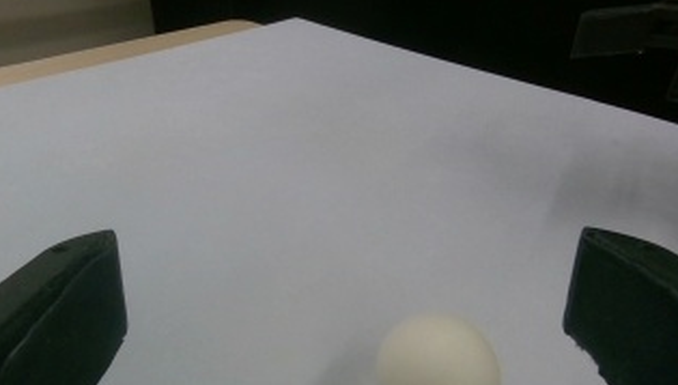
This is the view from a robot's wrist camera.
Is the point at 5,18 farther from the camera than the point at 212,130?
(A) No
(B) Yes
B
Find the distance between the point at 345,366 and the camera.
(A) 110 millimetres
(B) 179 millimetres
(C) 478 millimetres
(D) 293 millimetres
B
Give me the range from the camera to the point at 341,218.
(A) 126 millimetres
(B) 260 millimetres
B
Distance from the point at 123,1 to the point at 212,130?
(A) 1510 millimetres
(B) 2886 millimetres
A
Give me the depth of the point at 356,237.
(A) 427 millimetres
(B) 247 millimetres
B
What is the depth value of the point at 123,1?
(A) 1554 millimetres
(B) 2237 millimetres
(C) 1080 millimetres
A
